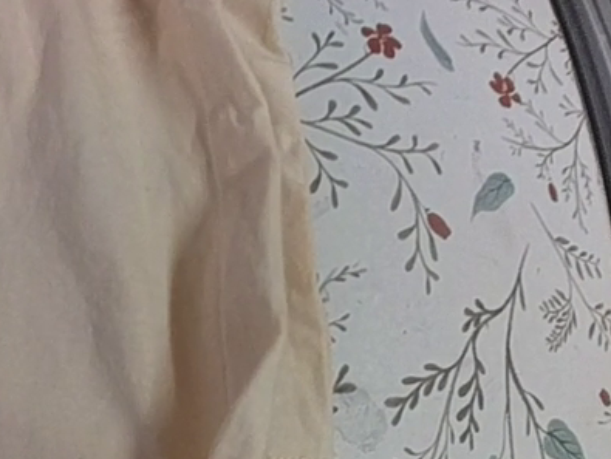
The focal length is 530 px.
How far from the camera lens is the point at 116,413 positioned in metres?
0.111

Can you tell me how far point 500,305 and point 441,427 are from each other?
0.050 m

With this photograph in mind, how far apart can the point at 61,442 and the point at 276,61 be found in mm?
130

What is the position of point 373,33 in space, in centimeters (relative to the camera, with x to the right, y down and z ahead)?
(2.8, -7.8, 20.0)

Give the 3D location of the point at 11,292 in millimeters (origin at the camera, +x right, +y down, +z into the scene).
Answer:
(-70, 15, 112)

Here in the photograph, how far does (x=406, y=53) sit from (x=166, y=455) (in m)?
0.170

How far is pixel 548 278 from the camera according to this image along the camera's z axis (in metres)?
0.192

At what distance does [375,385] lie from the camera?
0.149 meters

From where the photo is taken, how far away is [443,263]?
174mm

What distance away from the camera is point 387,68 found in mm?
196

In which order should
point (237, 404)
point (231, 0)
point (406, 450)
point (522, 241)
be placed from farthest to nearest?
point (522, 241), point (231, 0), point (406, 450), point (237, 404)

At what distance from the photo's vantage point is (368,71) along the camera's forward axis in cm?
19.1

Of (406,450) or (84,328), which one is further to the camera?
(406,450)

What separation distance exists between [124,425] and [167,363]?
18mm

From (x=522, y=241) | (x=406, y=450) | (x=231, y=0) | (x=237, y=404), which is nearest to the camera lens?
(x=237, y=404)

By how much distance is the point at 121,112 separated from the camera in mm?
138

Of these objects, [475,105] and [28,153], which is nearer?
[28,153]

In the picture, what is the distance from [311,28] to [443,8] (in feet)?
0.252

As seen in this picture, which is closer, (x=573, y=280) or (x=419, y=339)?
(x=419, y=339)

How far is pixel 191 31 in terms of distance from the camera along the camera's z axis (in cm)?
15.6

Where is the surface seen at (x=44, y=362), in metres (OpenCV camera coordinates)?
(-0.061, 0.031, 0.110)

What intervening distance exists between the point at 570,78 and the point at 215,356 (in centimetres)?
23.6

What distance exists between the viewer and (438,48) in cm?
21.2
